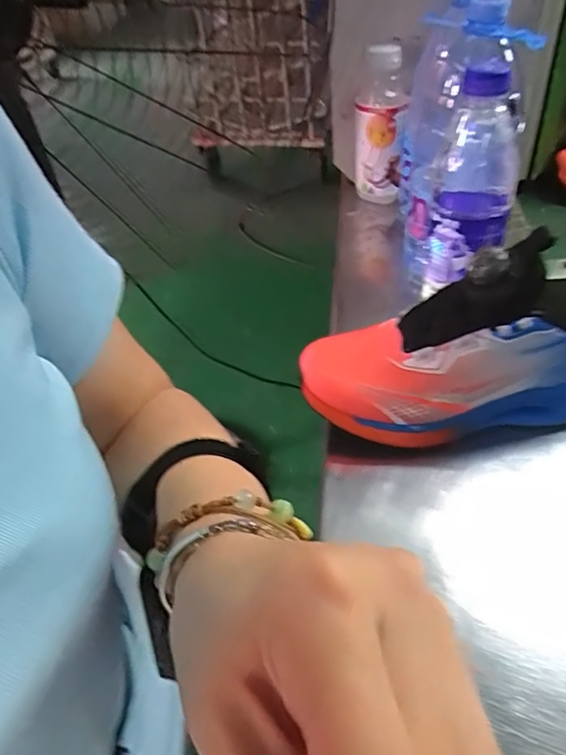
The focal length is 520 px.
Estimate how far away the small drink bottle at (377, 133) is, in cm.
65.7
